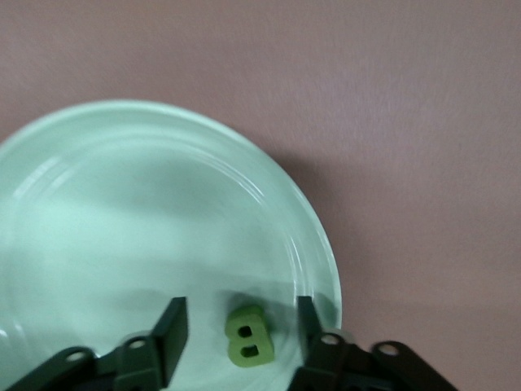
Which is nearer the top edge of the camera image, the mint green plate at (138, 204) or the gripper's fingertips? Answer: the mint green plate at (138, 204)
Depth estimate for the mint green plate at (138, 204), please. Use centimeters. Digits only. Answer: 16.7
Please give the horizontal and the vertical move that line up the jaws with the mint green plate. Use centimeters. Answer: 5.5 left, 5.5 up
